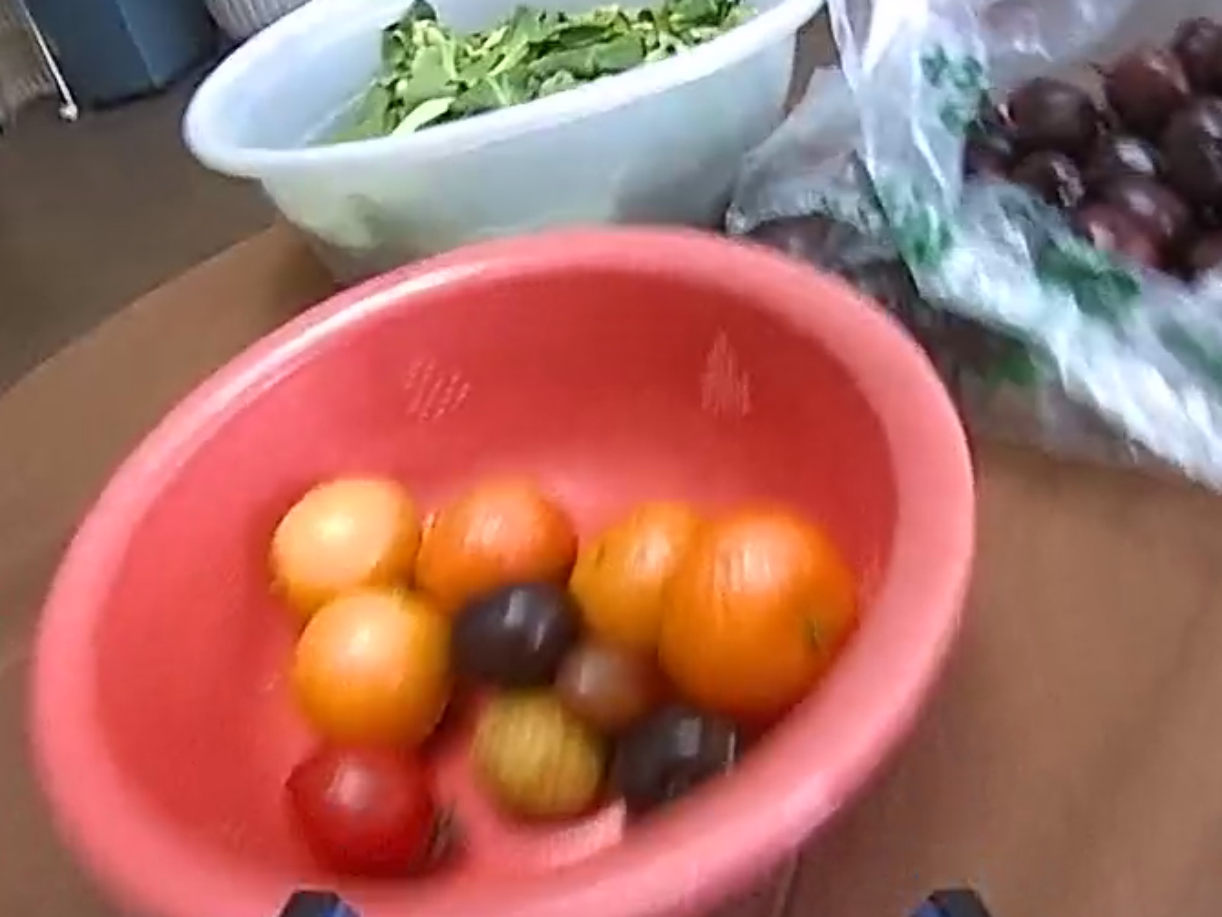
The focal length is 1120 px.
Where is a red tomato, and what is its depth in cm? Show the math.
Location: (364, 808)
Opposite edges: (294, 812), (437, 812)
Apparent span = 437 - 294 = 143 px
Real span ≈ 2.9 cm
Depth = focal length × real span / apparent span = 1120 × 2.9 / 143 = 22.7 cm
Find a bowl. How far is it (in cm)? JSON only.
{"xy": [629, 914], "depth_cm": 15.6}
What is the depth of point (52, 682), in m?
0.21
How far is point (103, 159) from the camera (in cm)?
199.9
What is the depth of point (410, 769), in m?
0.22
